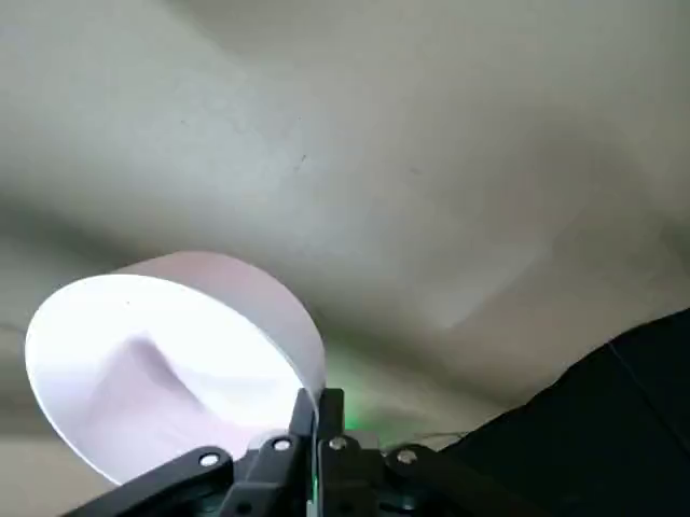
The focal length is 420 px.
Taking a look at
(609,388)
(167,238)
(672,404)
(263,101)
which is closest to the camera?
(263,101)

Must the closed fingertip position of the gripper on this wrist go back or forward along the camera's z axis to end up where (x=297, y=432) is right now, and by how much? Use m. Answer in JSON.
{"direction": "back", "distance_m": 0.038}

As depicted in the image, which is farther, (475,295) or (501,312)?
(501,312)

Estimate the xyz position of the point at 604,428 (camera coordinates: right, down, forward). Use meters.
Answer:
(0.413, 0.269, 0.663)

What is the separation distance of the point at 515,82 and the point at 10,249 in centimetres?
46.2

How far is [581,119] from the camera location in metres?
0.38

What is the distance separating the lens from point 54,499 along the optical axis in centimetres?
71.0

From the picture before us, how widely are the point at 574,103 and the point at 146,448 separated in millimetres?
410

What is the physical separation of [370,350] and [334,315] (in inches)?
3.88

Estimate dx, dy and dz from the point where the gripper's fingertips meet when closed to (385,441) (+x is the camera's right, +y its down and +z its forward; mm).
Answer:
(82, 286, 627)

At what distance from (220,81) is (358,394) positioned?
497 mm

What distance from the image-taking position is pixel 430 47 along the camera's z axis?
0.31 meters

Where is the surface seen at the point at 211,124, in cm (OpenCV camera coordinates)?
(-10.5, -10.6, 32.5)

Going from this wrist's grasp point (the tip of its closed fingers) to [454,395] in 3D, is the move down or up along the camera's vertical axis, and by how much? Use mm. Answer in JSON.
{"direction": "down", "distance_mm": 176}

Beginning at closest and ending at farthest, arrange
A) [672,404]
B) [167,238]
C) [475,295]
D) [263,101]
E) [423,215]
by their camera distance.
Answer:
[263,101] < [167,238] < [423,215] < [475,295] < [672,404]

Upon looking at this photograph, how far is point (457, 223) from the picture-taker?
0.44 m

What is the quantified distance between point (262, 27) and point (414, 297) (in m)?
0.34

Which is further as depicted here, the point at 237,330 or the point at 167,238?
the point at 167,238

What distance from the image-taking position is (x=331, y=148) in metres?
0.36

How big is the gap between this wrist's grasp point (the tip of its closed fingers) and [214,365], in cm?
7.0

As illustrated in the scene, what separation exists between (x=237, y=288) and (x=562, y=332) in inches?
24.43

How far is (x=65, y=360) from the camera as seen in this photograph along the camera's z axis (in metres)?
0.16

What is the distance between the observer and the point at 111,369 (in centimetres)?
18.2

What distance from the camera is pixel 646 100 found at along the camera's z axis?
14.91 inches

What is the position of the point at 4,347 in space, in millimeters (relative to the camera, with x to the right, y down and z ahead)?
(-369, 94, 448)

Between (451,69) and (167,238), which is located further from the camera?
(167,238)

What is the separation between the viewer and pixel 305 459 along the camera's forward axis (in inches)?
4.49
